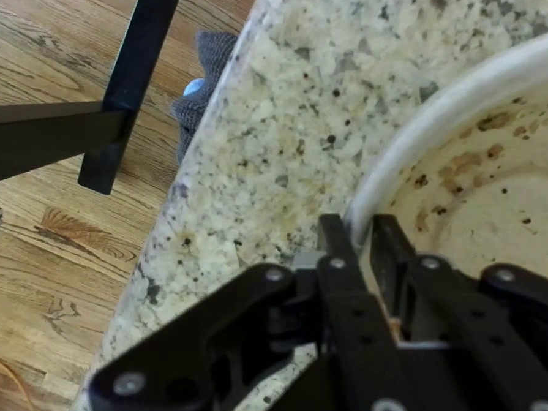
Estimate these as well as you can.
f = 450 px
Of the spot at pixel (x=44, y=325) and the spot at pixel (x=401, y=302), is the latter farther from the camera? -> No.
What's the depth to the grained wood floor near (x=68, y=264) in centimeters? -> 123.9 centimeters.
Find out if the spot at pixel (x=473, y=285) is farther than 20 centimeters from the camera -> No.
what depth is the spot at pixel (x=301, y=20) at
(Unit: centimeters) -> 21.3 centimeters.
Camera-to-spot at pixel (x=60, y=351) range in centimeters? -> 130.1 centimeters.
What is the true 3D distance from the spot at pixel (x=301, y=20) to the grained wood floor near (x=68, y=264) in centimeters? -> 120.3 centimeters.
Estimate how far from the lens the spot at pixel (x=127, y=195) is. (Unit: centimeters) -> 119.5 centimeters.
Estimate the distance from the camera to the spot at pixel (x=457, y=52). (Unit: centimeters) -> 21.6 centimeters.
